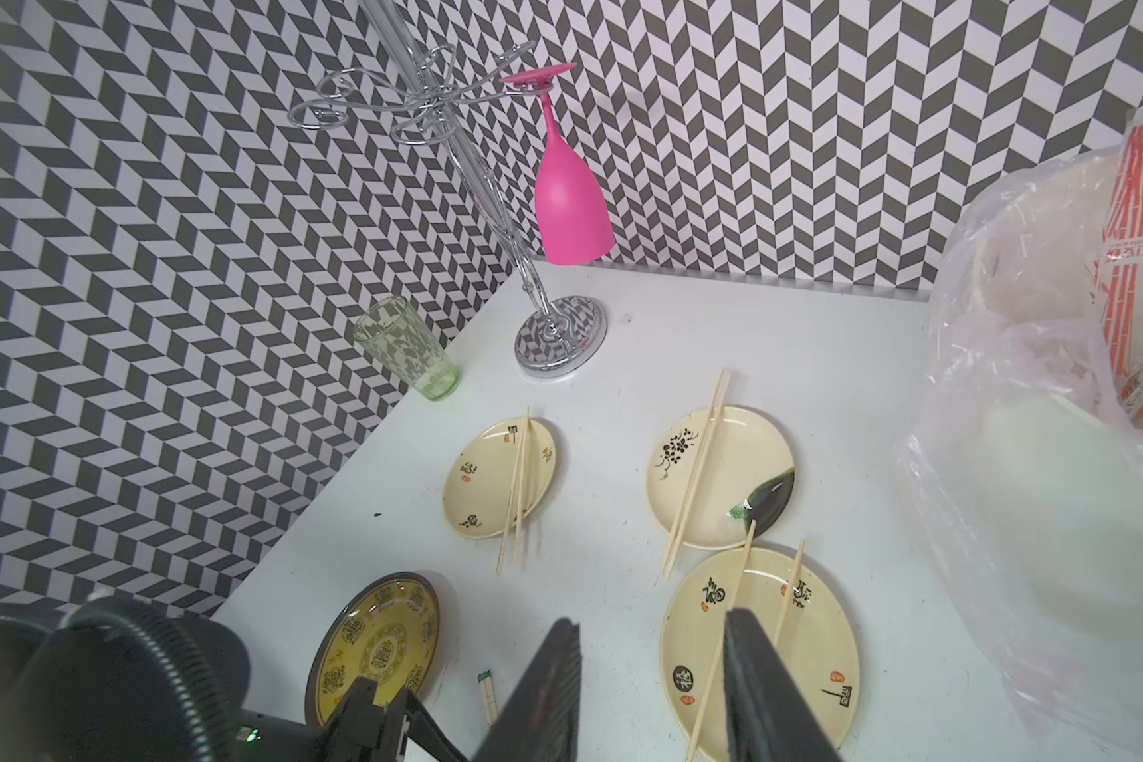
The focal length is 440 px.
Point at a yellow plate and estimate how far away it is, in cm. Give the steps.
Pixel: (380, 640)
Edge pixels: (312, 665), (439, 622)
Apparent size = sqrt((439 - 312)^2 + (665 - 622)^2) = 134 px
Physical size ≈ 14.3 cm
Depth = focal length * physical size / apparent size = 440 * 14.3 / 134 = 47.0 cm
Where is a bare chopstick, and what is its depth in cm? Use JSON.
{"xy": [712, 682], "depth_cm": 7.1}
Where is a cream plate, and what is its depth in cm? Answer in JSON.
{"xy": [819, 643], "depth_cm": 35.0}
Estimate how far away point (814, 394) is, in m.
0.494
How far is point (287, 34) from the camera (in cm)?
58.2
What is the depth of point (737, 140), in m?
0.511
